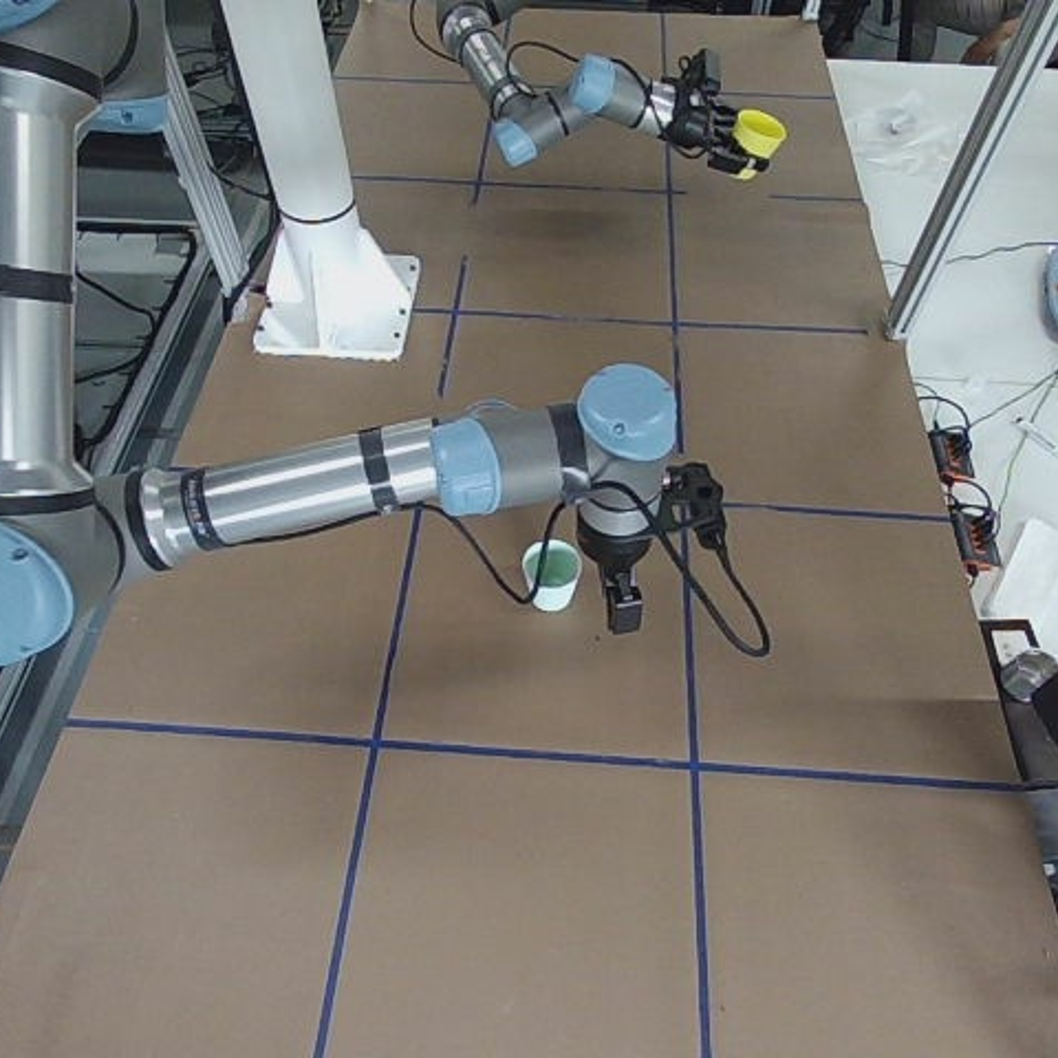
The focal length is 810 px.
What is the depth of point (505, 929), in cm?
90.6
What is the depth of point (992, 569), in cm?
128.1
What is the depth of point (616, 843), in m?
0.956
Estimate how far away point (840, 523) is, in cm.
122.0
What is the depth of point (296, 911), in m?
0.915
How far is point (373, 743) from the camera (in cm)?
102.5
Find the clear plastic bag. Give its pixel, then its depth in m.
(902, 135), 1.953 m
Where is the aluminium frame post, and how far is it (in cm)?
(1037, 42), 101.2 cm
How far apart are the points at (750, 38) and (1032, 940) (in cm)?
206.9
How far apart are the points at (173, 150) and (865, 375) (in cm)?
116.4
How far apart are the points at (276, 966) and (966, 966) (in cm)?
74.9
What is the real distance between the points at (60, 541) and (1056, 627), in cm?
132.0
